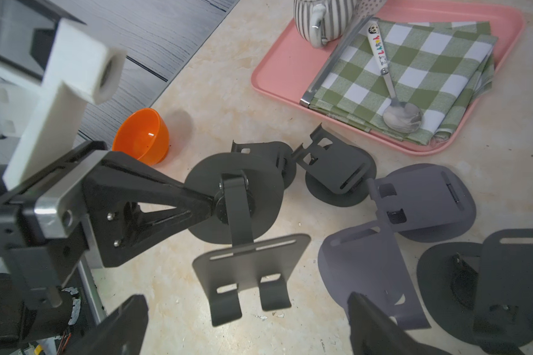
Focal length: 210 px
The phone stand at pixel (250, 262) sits 3 cm from the gripper's fingertips.
